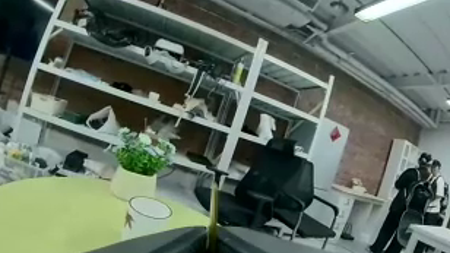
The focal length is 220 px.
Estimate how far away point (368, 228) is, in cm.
316.4
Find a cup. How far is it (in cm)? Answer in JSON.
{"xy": [146, 215], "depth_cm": 35.3}
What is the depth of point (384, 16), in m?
2.34
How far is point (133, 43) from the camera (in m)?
2.00
